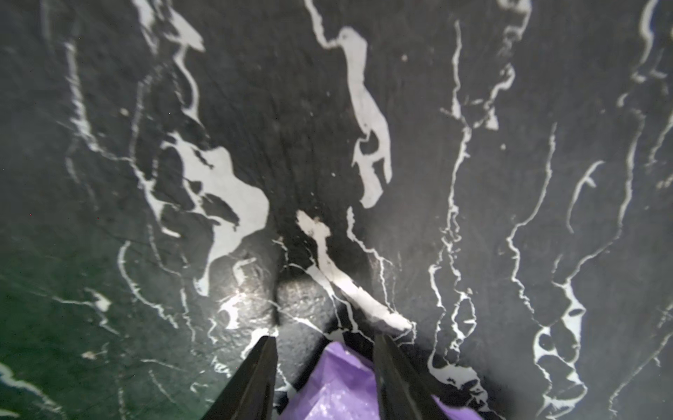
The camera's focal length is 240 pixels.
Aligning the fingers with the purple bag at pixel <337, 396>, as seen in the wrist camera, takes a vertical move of two centimetres down.
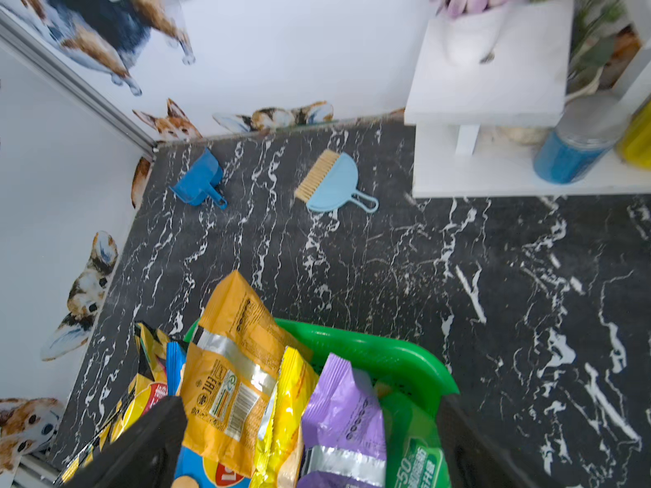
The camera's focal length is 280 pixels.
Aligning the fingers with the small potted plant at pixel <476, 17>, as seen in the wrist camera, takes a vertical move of sixteen centimetres up.
